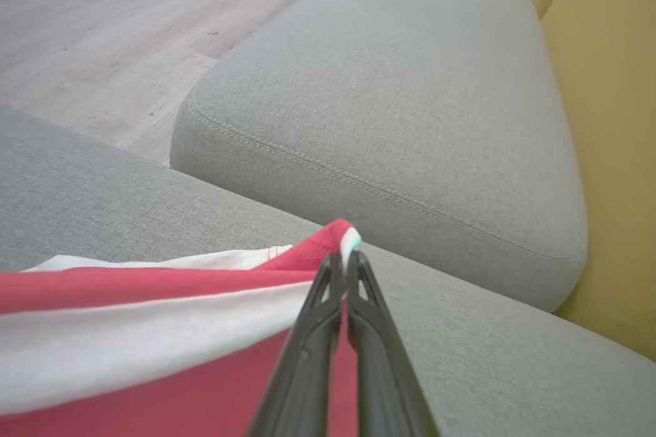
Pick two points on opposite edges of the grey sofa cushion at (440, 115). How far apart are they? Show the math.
Physical size ~ 50.0 cm
Edges: (245, 41), (577, 168)
Size in the image = sqrt((577 - 245)**2 + (168 - 41)**2) = 355 px
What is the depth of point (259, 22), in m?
1.156
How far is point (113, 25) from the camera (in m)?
0.969
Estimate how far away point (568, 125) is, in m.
0.557
